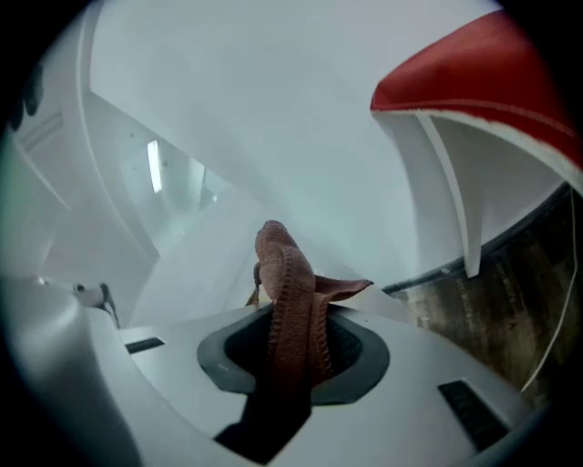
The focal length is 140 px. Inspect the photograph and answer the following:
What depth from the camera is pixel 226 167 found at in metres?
0.34

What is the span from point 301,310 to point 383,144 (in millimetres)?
317

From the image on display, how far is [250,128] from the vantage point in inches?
9.96

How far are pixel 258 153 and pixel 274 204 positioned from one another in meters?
0.15

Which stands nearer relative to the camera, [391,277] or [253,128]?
[253,128]

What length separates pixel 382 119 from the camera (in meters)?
0.18

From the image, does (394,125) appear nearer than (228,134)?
Yes

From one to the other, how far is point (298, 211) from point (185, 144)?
402 millimetres

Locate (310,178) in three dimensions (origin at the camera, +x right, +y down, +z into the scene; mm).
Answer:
(36, -136, 314)

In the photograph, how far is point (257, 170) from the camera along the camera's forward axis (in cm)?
32.8

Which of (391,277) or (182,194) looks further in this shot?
(182,194)

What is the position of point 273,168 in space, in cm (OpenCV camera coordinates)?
(-5.3, -16.4, 31.5)

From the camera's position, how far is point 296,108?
0.692 feet

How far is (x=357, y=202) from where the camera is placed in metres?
0.33

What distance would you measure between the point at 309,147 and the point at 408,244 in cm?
41.8

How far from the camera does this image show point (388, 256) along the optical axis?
0.43m

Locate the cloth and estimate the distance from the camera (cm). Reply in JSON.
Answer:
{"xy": [288, 274], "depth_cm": 8.8}

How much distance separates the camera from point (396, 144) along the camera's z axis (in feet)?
0.68
